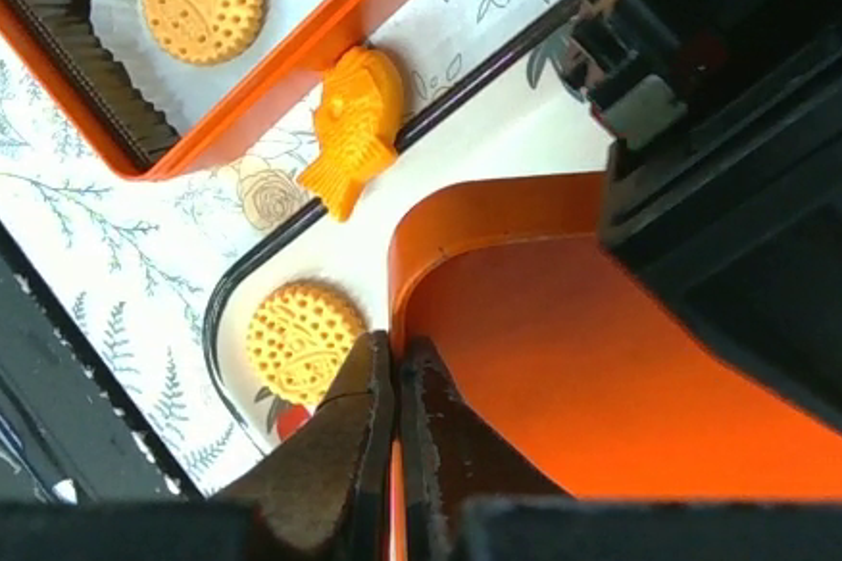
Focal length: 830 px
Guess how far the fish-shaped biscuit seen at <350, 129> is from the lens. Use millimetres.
290
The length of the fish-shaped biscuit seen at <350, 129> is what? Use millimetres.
62
